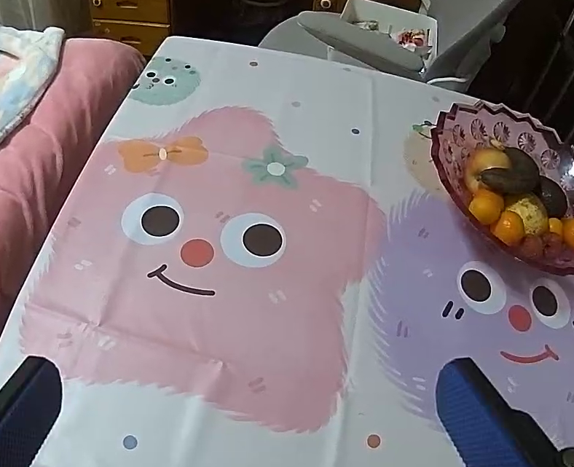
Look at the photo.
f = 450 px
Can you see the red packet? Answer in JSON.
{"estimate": false}
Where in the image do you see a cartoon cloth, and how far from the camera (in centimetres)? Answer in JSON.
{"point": [218, 266], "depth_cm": 45}
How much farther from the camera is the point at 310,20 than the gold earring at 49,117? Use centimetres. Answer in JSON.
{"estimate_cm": null}
